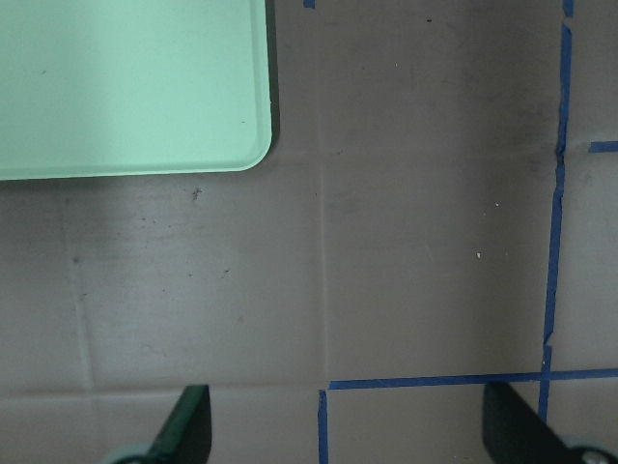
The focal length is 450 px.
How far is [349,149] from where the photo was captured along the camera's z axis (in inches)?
17.04

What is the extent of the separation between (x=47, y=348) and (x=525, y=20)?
1.878 ft

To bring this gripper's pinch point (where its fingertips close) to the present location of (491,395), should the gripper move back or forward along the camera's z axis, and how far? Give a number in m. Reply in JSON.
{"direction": "back", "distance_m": 0.022}

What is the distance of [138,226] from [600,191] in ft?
1.510

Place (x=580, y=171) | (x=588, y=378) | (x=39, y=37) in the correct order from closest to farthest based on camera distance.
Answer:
1. (x=39, y=37)
2. (x=580, y=171)
3. (x=588, y=378)

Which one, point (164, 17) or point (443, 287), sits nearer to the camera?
point (164, 17)

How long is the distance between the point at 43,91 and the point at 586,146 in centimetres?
51.9

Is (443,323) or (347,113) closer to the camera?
(347,113)

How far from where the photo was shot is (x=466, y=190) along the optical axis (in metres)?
0.443

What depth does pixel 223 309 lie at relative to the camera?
464 millimetres

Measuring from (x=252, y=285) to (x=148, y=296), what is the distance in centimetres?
10.7

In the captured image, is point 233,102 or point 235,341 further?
point 235,341

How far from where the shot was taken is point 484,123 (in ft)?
1.410

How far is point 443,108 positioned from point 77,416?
1.635ft

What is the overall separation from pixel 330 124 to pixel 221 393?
0.305 meters

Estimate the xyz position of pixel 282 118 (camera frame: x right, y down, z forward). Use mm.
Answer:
(-26, -109, 425)

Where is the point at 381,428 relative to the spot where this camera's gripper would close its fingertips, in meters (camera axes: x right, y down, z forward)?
(0.067, 0.158, 0.336)

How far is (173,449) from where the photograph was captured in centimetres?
11.1

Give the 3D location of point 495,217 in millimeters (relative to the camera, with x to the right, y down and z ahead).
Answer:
(186, -16, 449)

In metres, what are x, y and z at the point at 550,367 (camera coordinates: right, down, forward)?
(0.261, 0.146, 0.484)

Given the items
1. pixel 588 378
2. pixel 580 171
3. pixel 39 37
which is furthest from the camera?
pixel 588 378

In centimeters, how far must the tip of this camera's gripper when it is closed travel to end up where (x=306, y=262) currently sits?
29.7

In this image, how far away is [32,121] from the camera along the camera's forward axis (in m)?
0.419

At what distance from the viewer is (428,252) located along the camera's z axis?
17.94 inches

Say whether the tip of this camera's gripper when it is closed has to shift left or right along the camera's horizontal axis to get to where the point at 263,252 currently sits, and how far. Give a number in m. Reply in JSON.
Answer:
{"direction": "left", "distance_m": 0.060}

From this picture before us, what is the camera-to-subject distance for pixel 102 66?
16.16 inches

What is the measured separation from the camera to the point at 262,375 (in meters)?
0.480
